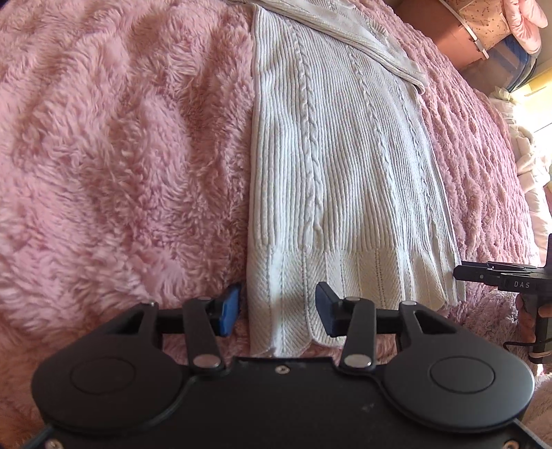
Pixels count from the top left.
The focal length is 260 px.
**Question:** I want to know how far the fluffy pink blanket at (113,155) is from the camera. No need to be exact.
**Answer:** Depth: 12 cm.

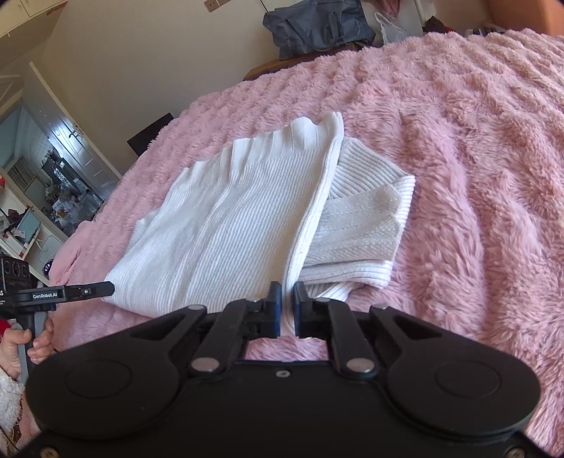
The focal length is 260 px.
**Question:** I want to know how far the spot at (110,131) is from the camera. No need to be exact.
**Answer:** Depth: 212 cm.

